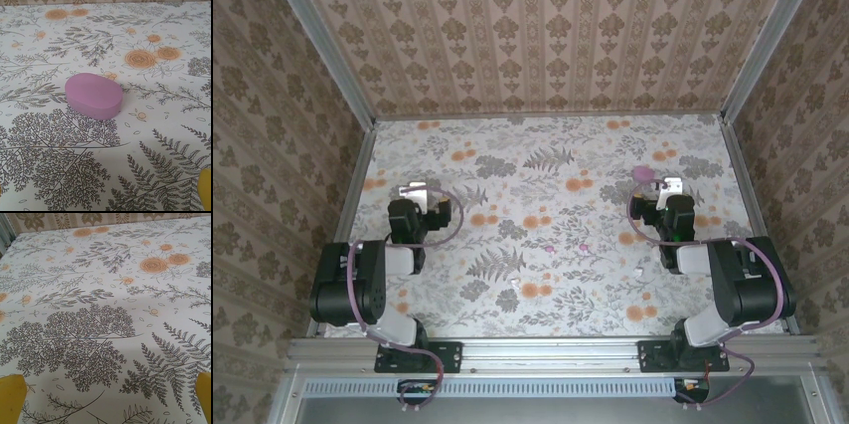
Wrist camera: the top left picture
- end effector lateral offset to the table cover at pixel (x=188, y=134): right: 8.6 cm
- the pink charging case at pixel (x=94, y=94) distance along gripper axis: 11.0 cm
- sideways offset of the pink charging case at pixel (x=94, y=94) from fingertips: left: 0.3 cm
